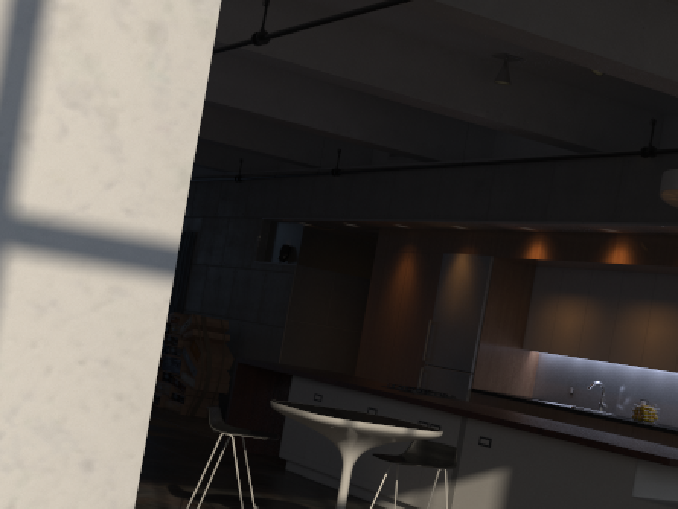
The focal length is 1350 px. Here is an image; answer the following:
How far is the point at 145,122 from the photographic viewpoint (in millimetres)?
1476

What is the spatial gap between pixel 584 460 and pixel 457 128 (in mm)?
6972

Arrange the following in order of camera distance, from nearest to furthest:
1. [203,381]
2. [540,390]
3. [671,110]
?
[671,110], [540,390], [203,381]

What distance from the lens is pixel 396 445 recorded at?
1104 cm

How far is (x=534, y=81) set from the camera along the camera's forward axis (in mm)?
12237

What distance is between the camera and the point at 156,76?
148 centimetres

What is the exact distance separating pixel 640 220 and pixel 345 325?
6.67m

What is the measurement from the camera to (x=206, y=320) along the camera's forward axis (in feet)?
58.4

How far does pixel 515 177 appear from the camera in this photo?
43.1ft

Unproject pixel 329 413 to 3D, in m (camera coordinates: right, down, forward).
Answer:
(-0.05, 0.83, 7.01)

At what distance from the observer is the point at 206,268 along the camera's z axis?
19.7 meters

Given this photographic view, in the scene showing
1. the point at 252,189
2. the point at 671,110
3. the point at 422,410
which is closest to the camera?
the point at 422,410

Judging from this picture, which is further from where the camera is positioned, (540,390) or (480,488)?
(540,390)

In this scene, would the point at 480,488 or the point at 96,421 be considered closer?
the point at 96,421

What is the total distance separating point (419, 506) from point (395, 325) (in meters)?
5.19

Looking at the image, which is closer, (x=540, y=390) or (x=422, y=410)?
(x=422, y=410)

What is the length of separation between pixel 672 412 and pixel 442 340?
299cm

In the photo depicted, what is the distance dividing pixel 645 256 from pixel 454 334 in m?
2.94

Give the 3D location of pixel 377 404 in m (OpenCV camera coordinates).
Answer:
(0.33, 1.28, 11.45)

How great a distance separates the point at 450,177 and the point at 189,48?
12788 mm

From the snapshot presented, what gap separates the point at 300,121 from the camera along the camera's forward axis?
47.2ft

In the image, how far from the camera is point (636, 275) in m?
12.9

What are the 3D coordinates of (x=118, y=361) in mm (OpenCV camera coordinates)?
(-237, 116, 1467)
